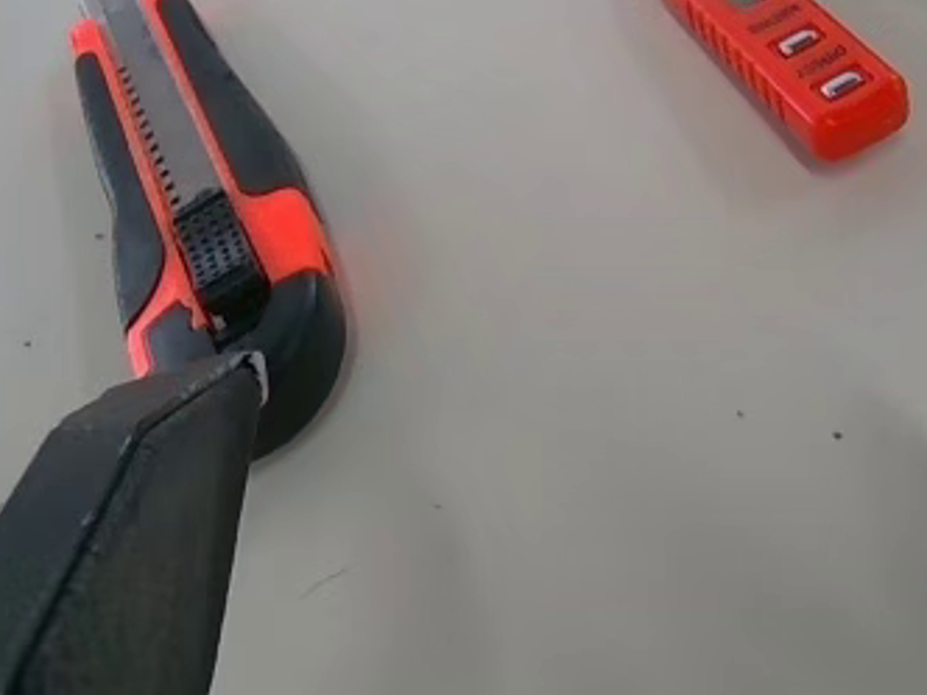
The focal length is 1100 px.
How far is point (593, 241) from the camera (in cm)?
16.2
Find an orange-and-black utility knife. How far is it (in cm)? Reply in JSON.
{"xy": [221, 249], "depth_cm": 16.7}
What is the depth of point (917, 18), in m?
0.170
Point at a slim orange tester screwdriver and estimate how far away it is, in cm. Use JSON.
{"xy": [760, 26], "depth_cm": 17.0}
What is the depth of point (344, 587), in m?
0.140
